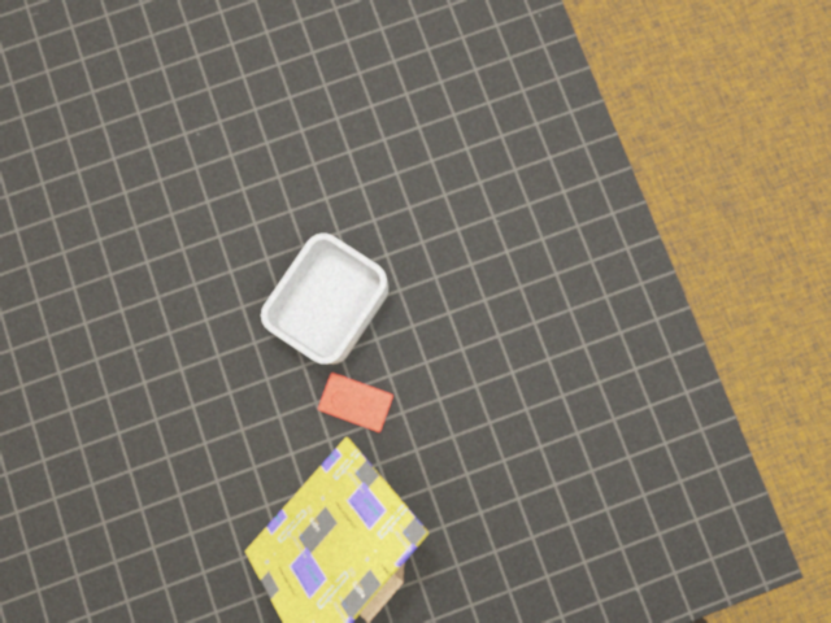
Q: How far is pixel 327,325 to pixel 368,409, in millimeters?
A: 93
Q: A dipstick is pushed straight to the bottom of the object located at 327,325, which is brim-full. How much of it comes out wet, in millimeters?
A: 46
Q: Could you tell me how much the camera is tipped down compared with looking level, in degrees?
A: 84
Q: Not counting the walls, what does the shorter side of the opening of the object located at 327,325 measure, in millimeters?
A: 75
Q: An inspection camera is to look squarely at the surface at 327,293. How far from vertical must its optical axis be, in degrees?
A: 0
